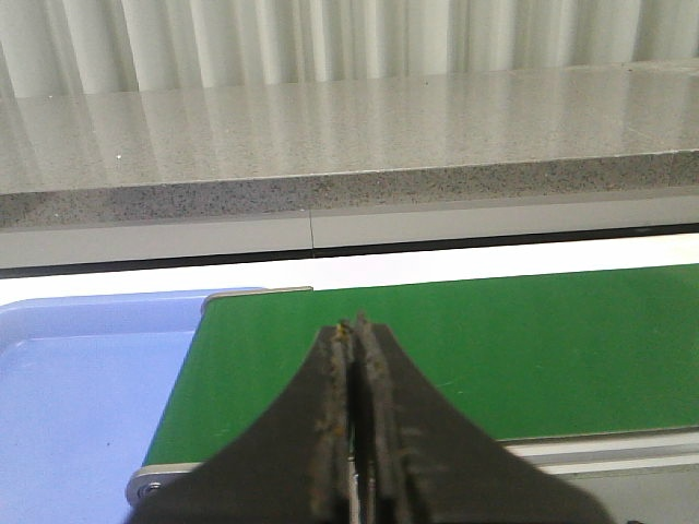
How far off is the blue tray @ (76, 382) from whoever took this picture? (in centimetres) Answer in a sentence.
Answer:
The blue tray @ (76, 382) is at a depth of 41.0cm.
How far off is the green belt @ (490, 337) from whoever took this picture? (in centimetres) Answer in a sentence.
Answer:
The green belt @ (490, 337) is at a depth of 32.3cm.
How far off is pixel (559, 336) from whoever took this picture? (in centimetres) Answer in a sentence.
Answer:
Pixel (559, 336) is at a depth of 32.0cm.
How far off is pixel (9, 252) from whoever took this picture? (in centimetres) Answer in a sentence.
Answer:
Pixel (9, 252) is at a depth of 57.2cm.
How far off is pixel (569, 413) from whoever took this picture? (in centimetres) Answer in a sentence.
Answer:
Pixel (569, 413) is at a depth of 26.4cm.
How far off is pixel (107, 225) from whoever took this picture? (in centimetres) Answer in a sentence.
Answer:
Pixel (107, 225) is at a depth of 56.3cm.
